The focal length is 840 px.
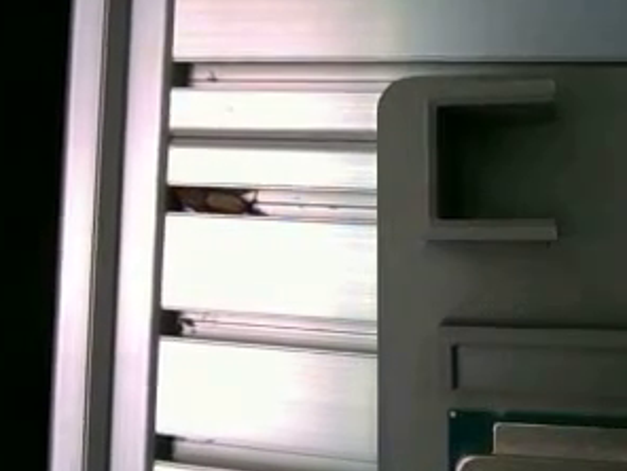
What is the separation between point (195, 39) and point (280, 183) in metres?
0.050

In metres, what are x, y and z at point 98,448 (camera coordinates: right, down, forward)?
(-0.064, 0.063, 0.248)

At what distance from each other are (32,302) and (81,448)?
0.938 metres

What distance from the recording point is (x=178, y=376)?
0.811 ft

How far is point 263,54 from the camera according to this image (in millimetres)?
244

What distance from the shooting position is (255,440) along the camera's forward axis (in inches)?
9.57

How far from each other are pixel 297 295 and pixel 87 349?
0.064 metres

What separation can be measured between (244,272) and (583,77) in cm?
10.7

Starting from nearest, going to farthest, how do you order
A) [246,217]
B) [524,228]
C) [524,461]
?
1. [524,461]
2. [524,228]
3. [246,217]

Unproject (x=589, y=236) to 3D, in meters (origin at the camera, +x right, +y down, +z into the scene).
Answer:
(0.071, 0.000, 0.220)

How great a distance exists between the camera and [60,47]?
3.689ft

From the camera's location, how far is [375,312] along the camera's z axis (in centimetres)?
22.9

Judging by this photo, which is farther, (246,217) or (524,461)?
(246,217)

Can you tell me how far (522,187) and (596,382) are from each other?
0.172 ft

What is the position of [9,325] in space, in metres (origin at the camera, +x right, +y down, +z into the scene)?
(-0.416, 0.123, 1.135)

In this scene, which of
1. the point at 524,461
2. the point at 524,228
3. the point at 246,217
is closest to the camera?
the point at 524,461

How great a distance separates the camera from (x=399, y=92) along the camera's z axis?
0.743 feet

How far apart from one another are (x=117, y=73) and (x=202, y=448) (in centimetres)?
11.4

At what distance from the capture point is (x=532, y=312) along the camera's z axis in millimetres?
222

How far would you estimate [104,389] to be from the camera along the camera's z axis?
24.8cm

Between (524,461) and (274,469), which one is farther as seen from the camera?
(274,469)

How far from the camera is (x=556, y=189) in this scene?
0.728 ft
